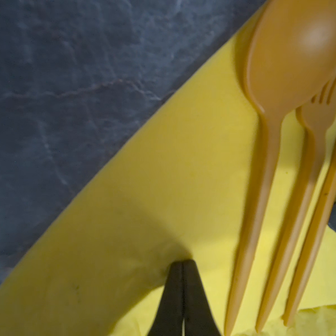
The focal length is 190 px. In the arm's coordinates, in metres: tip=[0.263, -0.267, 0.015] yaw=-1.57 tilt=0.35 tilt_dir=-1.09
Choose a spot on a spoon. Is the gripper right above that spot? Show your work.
Spoon: pixel (297, 58)
Going straight down, the gripper lands at: (176, 271)
Error right in the picture ~ 0.046 m
Error up in the picture ~ 0.092 m
Picture right, in the arm's axes = (cos(yaw), sin(yaw)) = (cos(-1.57), sin(-1.57)) = (0.001, -1.000)
Picture up, in the arm's axes = (-sin(yaw), cos(yaw)) = (1.000, 0.001)
Move = error right * picture right + error up * picture up = 0.046 * (0.001, -1.000) + 0.092 * (1.000, 0.001) = (0.092, -0.046) m
Target = tip + move = (0.263, -0.267) + (0.092, -0.046) = (0.355, -0.313) m
Length of the move = sqrt(0.092**2 + (-0.046)**2) = 0.103 m
Lined up (within 0.02 m)? 0.103 >= 0.02, so no
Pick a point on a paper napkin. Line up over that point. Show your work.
Paper napkin: pixel (154, 189)
Going straight down, the gripper lands at: (176, 271)
Error right in the picture ~ -0.010 m
Error up in the picture ~ 0.045 m
Picture right, in the arm's axes = (cos(yaw), sin(yaw)) = (cos(-1.57), sin(-1.57)) = (0.001, -1.000)
Picture up, in the arm's axes = (-sin(yaw), cos(yaw)) = (1.000, 0.001)
Move = error right * picture right + error up * picture up = -0.010 * (0.001, -1.000) + 0.045 * (1.000, 0.001) = (0.045, 0.010) m
Target = tip + move = (0.263, -0.267) + (0.045, 0.010) = (0.308, -0.257) m
Length of the move = sqrt(0.045**2 + 0.010**2) = 0.046 m
Lined up already (within 0.02 m)? 0.046 >= 0.02, so no
